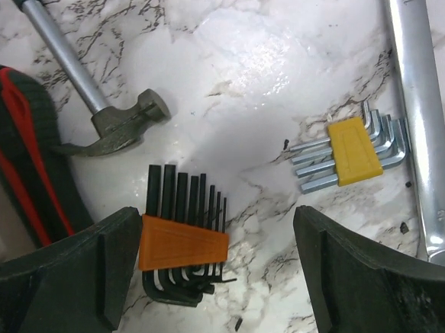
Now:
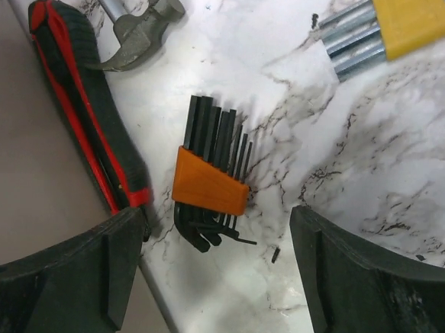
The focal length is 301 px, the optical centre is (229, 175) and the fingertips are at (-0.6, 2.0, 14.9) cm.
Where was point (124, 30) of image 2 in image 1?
[107, 123]
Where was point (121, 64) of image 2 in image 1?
[98, 153]
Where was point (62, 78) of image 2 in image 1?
[14, 156]
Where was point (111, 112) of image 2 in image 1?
[72, 192]
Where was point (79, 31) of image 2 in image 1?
[43, 110]
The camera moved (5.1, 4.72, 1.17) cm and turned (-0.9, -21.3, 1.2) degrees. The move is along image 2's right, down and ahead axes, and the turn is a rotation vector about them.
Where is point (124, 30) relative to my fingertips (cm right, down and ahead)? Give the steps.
In image 1: (107, 123)
Lens distortion: small
With the camera's turn undone = (107, 123) rotated by (0.9, 21.3, -1.2) degrees = (224, 123)
Disparity in x = 224 - 124 = 100 px
Pixels from centre = 224 - 229 = -5 px
Depth = (focal length × move right - pixels from centre × move ahead) / disparity = (301 × 5.1 - (-5) × 1.17) / 100 = (1535.1 - (-5.85)) / 100 = 1540.95 / 100 = 15.4 cm
Right of the camera ≈ -5.5 cm
Down from the camera ≈ -7.6 cm
Offset = (right, down, depth) - fingertips = (-5.5, -7.6, 15.4) - (-0.6, 2.0, 14.9) = (-4.9, -9.6, 0.5) cm
Between the fingers? no
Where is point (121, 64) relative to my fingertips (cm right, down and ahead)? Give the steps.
In image 1: (98, 153)
Lens distortion: small
With the camera's turn undone = (98, 153) rotated by (0.9, 21.3, -1.2) degrees = (217, 152)
Disparity in x = 217 - 121 = 96 px
Pixels from centre = 217 - 229 = -12 px
Depth = (focal length × move right - pixels from centre × move ahead) / disparity = (301 × 5.1 - (-12) × 1.17) / 96 = (1535.1 - (-14.04)) / 96 = 1549.14 / 96 = 16.1 cm
Right of the camera = (x - centre x) × depth / focal length = (121 - 229) × 16.1 / 301 = -5.8 cm
Down from the camera = (y - centre y) × depth / focal length = (64 - 175) × 16.1 / 301 = -5.9 cm
Offset = (right, down, depth) - fingertips = (-5.8, -5.9, 16.1) - (-0.6, 2.0, 14.9) = (-5.2, -7.9, 1.2) cm
Between the fingers? no
